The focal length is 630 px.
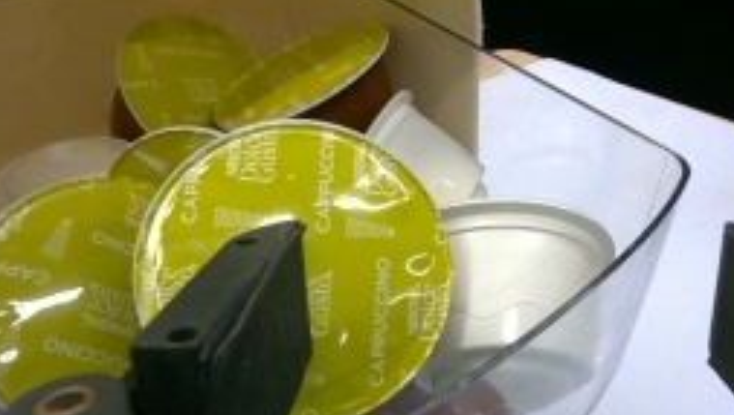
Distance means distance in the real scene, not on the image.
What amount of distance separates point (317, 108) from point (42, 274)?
3.07 inches

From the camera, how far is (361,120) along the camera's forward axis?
0.179 metres

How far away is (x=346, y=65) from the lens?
0.180 m

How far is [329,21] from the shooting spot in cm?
20.0

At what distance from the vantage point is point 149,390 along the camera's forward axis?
2.72 inches

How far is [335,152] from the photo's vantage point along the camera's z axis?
0.135 m

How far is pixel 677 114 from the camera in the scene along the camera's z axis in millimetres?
462

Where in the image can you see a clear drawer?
(631, 181)

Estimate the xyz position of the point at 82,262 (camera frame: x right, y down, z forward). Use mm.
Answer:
(-53, 11, 129)

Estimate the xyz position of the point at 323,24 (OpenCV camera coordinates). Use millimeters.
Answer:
(-13, -57, 202)

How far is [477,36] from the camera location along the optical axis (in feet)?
0.513

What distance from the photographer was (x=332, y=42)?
18.9 centimetres

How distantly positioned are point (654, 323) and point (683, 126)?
220 mm
